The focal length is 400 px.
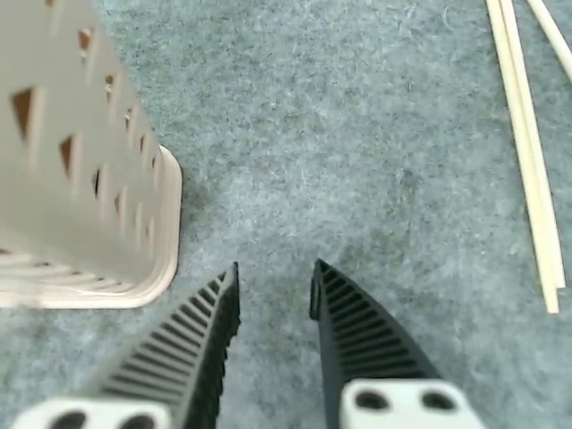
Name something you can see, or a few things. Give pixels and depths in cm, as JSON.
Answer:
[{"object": "fuzzy grey felt tabletop", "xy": [374, 134], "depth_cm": 18.1}]

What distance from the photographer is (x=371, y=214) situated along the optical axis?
0.562 ft

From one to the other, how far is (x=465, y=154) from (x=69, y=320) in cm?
17.9

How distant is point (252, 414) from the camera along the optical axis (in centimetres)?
15.0

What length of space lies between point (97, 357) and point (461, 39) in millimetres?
212

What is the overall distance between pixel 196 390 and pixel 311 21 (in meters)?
0.178

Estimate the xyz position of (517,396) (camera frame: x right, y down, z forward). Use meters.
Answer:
(0.089, 0.069, 0.154)

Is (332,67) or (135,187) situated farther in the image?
(332,67)

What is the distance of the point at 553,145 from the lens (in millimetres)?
177

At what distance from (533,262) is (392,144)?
2.97 inches

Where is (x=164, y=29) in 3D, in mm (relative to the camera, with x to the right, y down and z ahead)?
(-57, -89, 193)

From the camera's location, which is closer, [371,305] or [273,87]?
[371,305]

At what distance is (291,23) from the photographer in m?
0.197

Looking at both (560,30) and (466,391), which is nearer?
(466,391)

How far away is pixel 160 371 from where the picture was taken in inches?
3.23

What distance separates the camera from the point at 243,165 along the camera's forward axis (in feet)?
0.578

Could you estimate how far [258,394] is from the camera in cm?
15.2

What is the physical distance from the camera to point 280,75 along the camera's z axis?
0.188 metres
